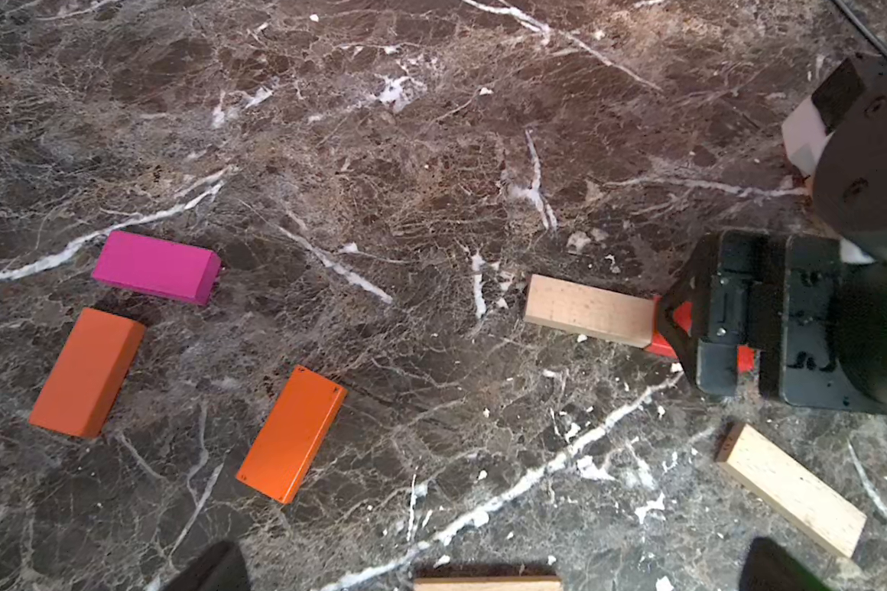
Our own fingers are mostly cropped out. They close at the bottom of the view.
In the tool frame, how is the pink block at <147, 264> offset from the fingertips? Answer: 0.194 m left, then 0.039 m down, then 0.202 m forward
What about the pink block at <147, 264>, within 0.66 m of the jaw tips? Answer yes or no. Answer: Yes
